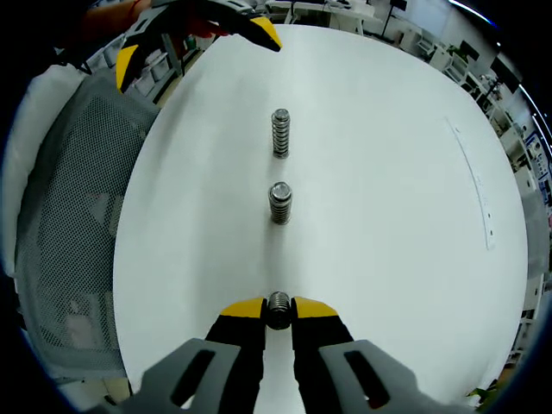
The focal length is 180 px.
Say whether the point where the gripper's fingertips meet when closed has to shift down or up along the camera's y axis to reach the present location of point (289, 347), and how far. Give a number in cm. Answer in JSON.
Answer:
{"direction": "down", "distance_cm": 5.9}

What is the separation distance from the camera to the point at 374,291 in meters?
0.146

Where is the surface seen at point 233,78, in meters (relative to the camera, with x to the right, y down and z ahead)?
(-0.079, -0.233, 0.241)

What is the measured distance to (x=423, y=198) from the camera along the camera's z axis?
175 millimetres

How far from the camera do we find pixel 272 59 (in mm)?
262

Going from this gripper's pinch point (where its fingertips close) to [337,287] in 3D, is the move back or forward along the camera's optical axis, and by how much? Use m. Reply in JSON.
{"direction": "forward", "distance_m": 0.023}

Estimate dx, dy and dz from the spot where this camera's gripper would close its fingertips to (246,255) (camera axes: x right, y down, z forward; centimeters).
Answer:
(-3.4, -2.4, 3.2)

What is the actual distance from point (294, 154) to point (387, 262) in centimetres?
14.9

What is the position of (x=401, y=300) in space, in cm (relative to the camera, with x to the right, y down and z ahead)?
(12.6, 9.0, 14.1)

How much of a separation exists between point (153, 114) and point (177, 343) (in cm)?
33.5

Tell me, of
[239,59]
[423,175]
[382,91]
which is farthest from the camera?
[239,59]

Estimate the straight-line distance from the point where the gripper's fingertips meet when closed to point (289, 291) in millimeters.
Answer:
24

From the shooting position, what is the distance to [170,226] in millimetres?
165

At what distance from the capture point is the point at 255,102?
0.217 metres

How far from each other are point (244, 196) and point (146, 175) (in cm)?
14.1

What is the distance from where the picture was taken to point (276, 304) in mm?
105

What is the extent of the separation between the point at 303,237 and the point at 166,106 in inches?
11.96

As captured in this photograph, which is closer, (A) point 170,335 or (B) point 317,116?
(A) point 170,335

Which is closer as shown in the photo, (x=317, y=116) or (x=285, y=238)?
(x=285, y=238)

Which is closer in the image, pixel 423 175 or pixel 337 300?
pixel 337 300

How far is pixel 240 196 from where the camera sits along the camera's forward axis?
6.87 inches

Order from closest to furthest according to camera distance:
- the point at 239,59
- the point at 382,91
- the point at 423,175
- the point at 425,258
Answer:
the point at 425,258 < the point at 423,175 < the point at 382,91 < the point at 239,59

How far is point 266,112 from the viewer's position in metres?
0.210

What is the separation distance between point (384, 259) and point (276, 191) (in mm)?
128

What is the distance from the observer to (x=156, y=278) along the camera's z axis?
148 millimetres

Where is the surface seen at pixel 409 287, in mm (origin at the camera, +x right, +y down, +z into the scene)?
(137, 78, 145)

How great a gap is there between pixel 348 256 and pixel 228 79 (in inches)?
12.56
